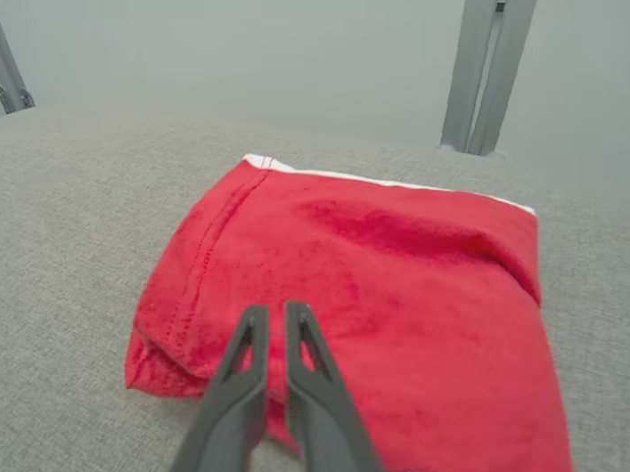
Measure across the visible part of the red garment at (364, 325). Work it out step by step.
Physical size ≈ 15.6 cm
Endpoints: (169, 241), (563, 410)
Size in pixels = √((563 − 169)² + (410 − 241)²) = 429 px
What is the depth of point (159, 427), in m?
0.182
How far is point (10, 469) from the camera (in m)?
0.178
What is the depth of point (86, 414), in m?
0.190
